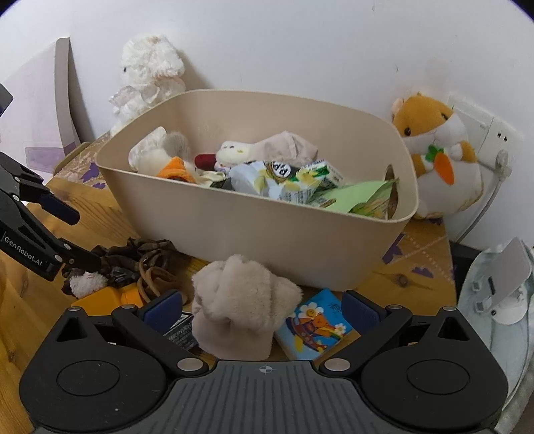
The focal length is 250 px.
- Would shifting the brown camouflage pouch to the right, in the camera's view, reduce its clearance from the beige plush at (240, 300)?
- yes
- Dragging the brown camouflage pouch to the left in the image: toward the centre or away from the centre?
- away from the centre
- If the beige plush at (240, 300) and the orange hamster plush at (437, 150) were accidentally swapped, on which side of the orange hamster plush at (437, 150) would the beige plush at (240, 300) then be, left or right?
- right
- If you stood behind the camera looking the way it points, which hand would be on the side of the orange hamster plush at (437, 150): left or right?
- right
